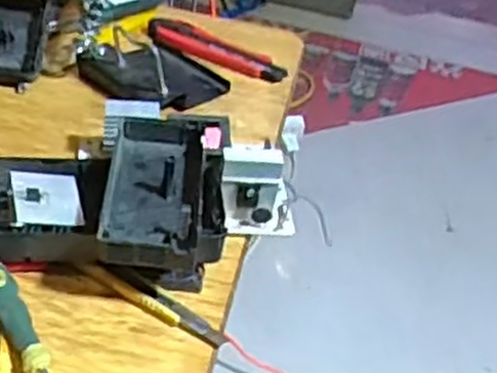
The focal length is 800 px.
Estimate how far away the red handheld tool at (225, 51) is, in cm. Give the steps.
Opposite edges: (148, 23), (287, 75)
Real span across the line of sight ≈ 14.8 cm
Span in the image = √((287 - 148)² + (75 - 23)²) = 148 px
Distance = focal length · real span / span in the image = 800 · 14.8 / 148 = 80.0 cm
